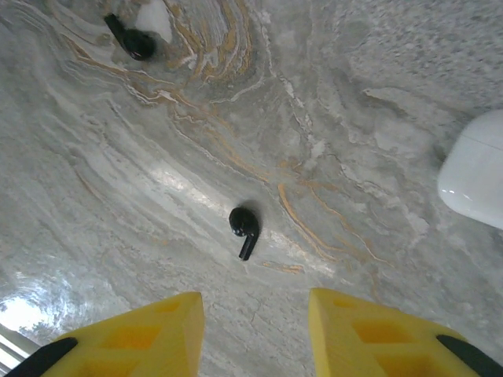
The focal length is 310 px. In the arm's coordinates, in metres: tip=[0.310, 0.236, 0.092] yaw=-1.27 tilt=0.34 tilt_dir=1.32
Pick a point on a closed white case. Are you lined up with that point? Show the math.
Closed white case: pixel (475, 169)
Going straight down, the gripper lands at: (295, 217)
Gap right in the image ≈ 0.072 m
Gap up in the image ≈ 0.033 m
Image right, in the arm's axes = (cos(yaw), sin(yaw)) = (cos(-1.27), sin(-1.27)) = (0.296, -0.955)
Image up, in the arm's axes = (-sin(yaw), cos(yaw)) = (0.955, 0.296)
Move = gap right · image right + gap up · image up = 0.072 · (0.296, -0.955) + 0.033 · (0.955, 0.296) = (0.053, -0.059) m
New position = tip + move = (0.310, 0.236) + (0.053, -0.059) = (0.363, 0.177) m
Distance to move = √(0.053² + (-0.059)²) = 0.079 m
Lined up (within 0.02 m)? 0.079 ≥ 0.02, so no
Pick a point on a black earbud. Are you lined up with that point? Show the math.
Black earbud: pixel (244, 229)
Going straight down, the gripper lands at: (295, 217)
Gap right in the image ≈ -0.026 m
Gap up in the image ≈ -0.007 m
Image right, in the arm's axes = (cos(yaw), sin(yaw)) = (cos(-1.27), sin(-1.27)) = (0.296, -0.955)
Image up, in the arm's axes = (-sin(yaw), cos(yaw)) = (0.955, 0.296)
Move = gap right · image right + gap up · image up = -0.026 · (0.296, -0.955) + (-0.007) · (0.955, 0.296) = (-0.014, 0.023) m
New position = tip + move = (0.310, 0.236) + (-0.014, 0.023) = (0.296, 0.259) m
Distance to move = √((-0.014)² + 0.023²) = 0.027 m
Lined up (within 0.02 m)? 0.027 ≥ 0.02, so no
